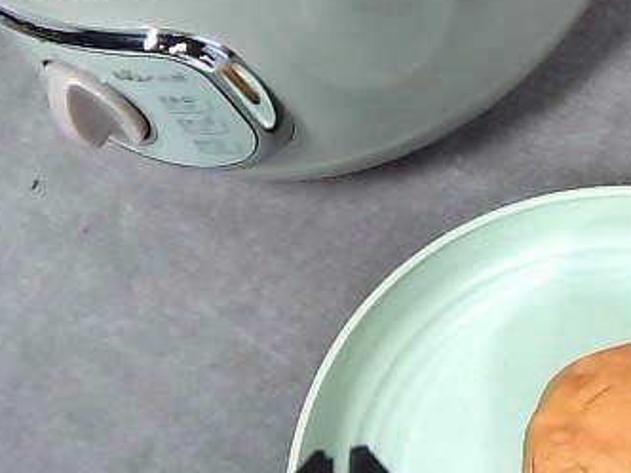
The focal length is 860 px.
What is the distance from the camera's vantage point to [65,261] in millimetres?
386

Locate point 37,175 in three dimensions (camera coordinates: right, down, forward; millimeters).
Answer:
(-132, -29, 413)

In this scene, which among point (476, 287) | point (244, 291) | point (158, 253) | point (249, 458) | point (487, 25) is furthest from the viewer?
point (158, 253)

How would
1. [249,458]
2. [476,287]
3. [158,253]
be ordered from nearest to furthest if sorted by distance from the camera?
[476,287] < [249,458] < [158,253]

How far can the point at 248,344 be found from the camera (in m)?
0.335

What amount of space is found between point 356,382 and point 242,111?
99 mm

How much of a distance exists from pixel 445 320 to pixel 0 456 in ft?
0.642

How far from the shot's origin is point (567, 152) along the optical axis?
0.316 meters

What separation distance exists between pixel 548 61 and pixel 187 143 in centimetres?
14.4

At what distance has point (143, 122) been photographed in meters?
0.290

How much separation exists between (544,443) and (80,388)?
20.6cm

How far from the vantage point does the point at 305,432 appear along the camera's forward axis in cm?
28.1

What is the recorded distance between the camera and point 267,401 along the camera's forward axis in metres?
0.322

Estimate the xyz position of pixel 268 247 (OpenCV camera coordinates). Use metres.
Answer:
(-0.019, 0.005, 0.349)

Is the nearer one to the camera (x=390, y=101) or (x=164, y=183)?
(x=390, y=101)

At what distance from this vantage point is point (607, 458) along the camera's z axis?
213 mm

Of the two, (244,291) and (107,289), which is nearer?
(244,291)

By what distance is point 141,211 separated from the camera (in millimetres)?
381

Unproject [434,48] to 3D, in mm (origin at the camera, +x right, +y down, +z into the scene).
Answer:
(37, -58, 269)

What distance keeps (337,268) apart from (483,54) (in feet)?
0.328

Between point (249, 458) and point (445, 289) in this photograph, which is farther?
point (249, 458)

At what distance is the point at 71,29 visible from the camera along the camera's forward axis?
10.36 inches

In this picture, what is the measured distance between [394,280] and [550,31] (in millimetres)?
100
